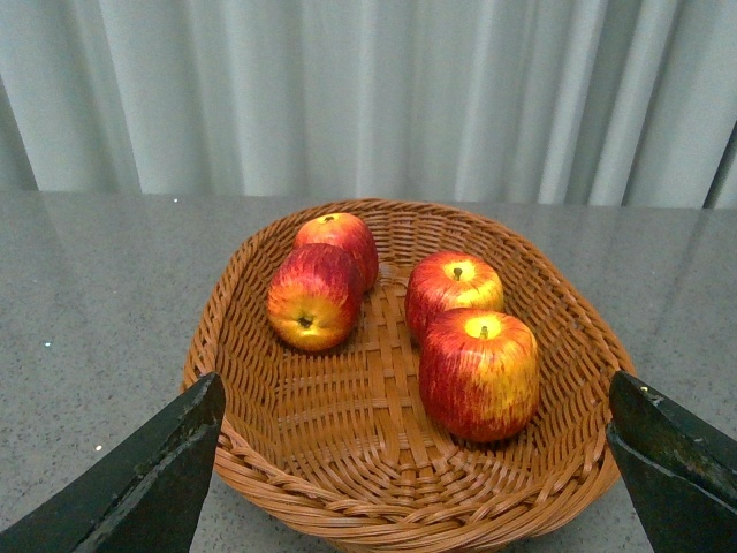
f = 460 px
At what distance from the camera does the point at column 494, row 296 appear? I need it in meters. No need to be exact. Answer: 0.31 m, roughly.
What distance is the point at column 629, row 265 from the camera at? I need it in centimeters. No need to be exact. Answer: Looks like 49 cm.
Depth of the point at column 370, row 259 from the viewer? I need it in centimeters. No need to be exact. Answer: It's roughly 37 cm from the lens.
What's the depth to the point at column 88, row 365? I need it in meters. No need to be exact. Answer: 0.33 m or so.
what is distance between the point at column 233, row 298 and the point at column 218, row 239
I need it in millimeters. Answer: About 244 mm, straight-line.
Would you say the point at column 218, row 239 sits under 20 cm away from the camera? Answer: no
